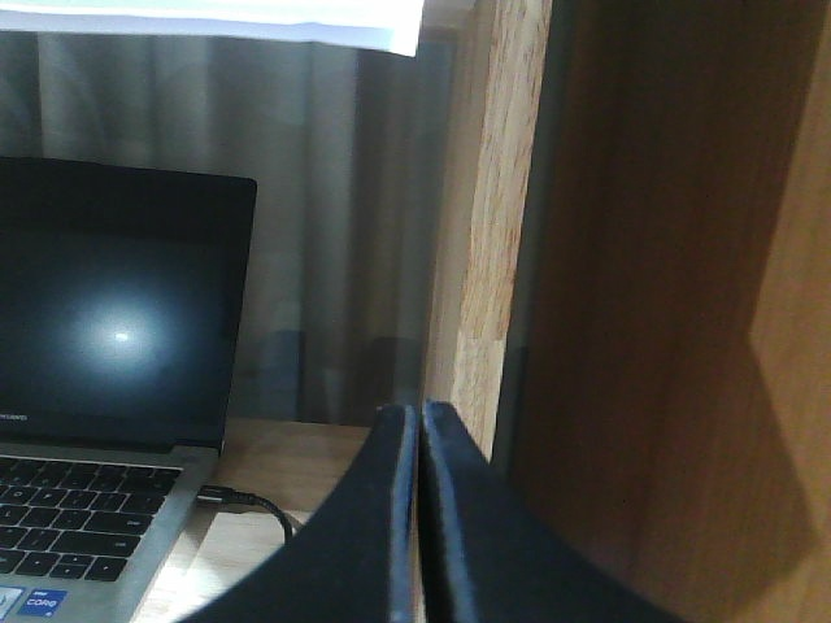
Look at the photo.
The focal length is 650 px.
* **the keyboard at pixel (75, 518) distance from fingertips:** 14.0 in
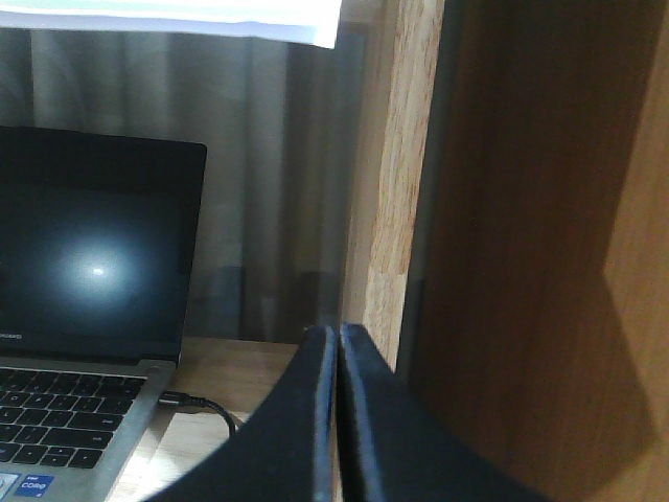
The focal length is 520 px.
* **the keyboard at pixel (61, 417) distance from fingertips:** 14.1 in
